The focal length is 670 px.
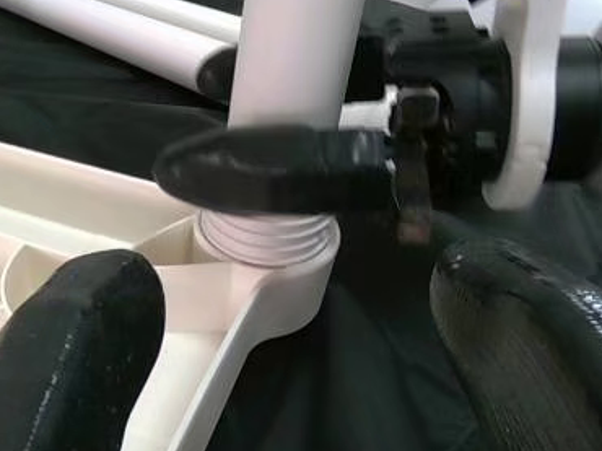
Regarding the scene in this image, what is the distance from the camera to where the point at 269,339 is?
0.245 meters

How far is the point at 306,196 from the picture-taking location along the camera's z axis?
7.85 inches

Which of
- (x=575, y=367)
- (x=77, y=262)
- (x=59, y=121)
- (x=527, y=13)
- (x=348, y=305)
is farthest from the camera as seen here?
(x=59, y=121)

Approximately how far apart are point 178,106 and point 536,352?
0.337m

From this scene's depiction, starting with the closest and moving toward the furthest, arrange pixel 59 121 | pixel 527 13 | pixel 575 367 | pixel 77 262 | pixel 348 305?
pixel 575 367 → pixel 77 262 → pixel 527 13 → pixel 348 305 → pixel 59 121

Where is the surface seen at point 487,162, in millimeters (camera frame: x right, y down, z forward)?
(60, -20, 220)

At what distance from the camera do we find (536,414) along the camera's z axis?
0.241 ft

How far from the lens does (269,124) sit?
0.675 ft

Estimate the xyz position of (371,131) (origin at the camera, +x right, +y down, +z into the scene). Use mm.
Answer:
(21, -29, 207)

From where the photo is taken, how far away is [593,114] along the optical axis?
213 mm

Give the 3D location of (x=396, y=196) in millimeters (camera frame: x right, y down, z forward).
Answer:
(28, -9, 203)

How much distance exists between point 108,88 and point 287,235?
0.225m

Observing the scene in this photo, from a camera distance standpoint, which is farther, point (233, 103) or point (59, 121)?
point (59, 121)

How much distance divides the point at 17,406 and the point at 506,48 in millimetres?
190

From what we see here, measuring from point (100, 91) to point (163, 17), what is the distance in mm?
79

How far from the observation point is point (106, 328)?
0.239 feet

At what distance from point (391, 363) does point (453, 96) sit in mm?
96

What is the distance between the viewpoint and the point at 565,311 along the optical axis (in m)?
0.073

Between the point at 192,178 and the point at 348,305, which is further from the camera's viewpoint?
the point at 348,305

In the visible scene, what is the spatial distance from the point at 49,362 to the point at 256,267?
15.7 cm

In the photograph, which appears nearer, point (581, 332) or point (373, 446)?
point (581, 332)

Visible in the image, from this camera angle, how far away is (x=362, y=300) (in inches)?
10.41

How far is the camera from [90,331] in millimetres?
70
